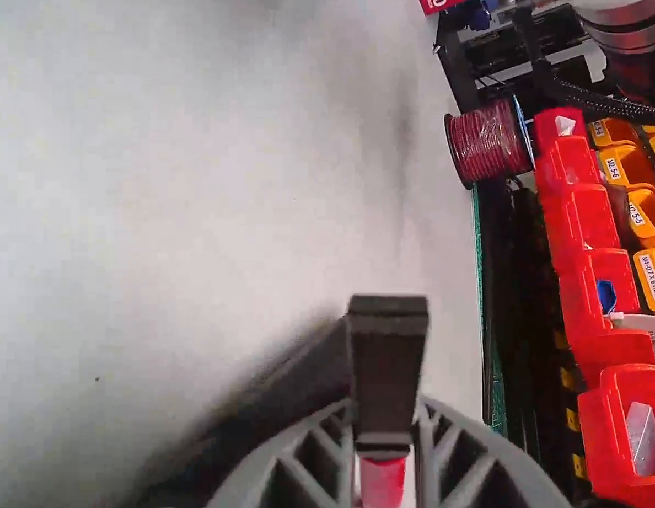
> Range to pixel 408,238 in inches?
About 15.5 inches.
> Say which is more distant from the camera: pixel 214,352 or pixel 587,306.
Pixel 587,306.
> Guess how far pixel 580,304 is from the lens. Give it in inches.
About 18.8 inches.
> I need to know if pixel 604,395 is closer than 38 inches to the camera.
Yes.
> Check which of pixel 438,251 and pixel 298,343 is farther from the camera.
Pixel 438,251.
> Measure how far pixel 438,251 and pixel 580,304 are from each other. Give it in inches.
About 6.0 inches.
